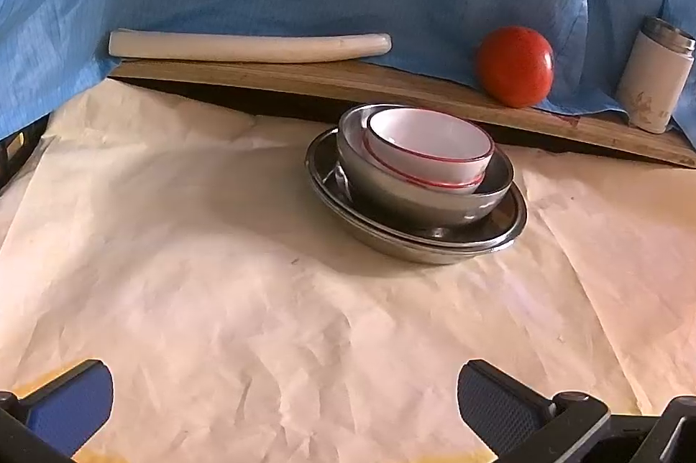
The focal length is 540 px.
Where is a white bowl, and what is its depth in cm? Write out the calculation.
Position in the image: (431, 151)
Opposite edges: (366, 131), (488, 163)
Size in the image = sqrt((488 - 366)^2 + (163 - 131)^2) = 126 px
Actual size: about 8.0 cm
Depth = focal length * actual size / size in the image = 540 * 8.0 / 126 = 34.3 cm
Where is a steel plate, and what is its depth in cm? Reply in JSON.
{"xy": [423, 241], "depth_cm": 30.8}
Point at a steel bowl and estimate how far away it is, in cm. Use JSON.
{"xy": [416, 191], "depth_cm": 30.5}
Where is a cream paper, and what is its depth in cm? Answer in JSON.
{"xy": [172, 259], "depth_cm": 30.4}
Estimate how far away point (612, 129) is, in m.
0.418
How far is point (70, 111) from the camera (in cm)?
38.2
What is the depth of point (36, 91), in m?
0.320
